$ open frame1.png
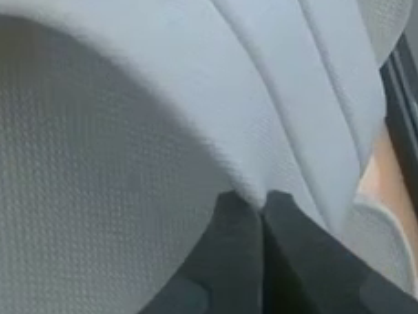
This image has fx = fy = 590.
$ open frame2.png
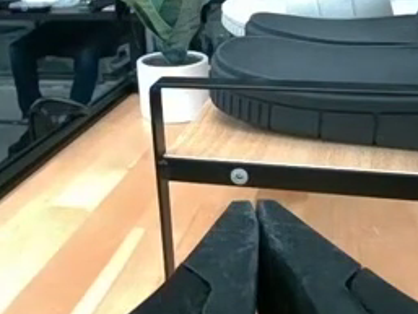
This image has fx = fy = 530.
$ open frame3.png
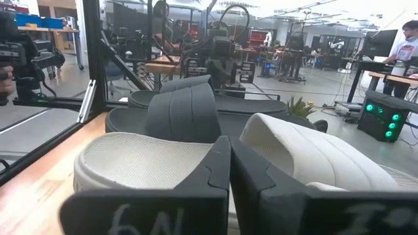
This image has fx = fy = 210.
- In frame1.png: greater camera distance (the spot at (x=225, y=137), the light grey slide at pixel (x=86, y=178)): the light grey slide at pixel (x=86, y=178)
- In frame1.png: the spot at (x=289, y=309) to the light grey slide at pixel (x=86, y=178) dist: 8.5 centimetres
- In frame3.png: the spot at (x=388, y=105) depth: 286.7 centimetres
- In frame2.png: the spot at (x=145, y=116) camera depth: 71.0 centimetres
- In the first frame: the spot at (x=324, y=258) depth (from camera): 7.8 centimetres
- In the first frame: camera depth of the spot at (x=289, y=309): 8.0 centimetres
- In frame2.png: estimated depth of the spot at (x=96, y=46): 258.5 centimetres
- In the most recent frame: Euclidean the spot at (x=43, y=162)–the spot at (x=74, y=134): 13.6 centimetres
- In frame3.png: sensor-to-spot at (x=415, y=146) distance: 270.5 centimetres
